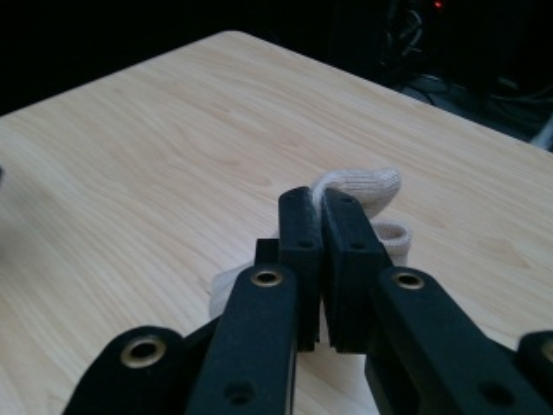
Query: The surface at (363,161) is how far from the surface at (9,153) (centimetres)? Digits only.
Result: 35.3
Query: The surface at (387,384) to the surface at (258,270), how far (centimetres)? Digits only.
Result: 3.2
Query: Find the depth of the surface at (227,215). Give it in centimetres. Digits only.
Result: 32.0
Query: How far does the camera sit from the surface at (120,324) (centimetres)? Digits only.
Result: 25.1
